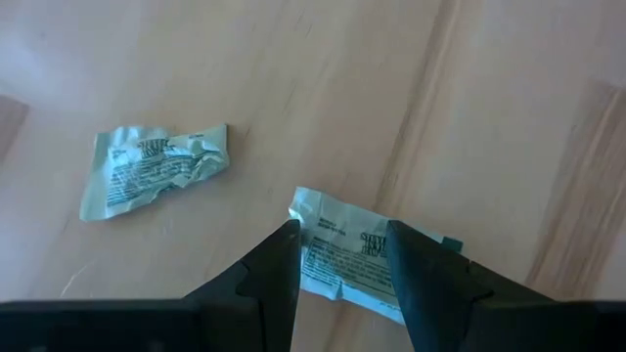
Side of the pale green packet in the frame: left.
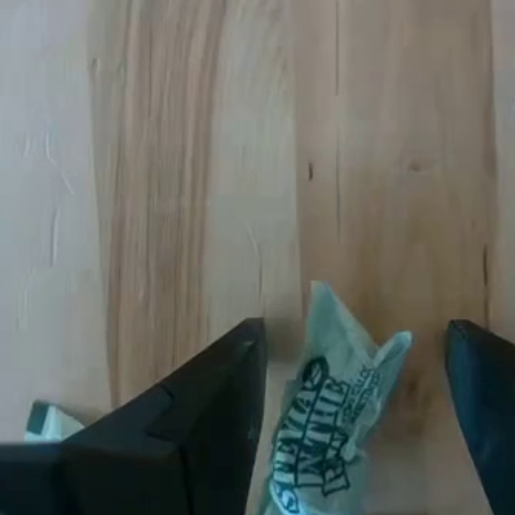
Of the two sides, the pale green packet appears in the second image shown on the right.
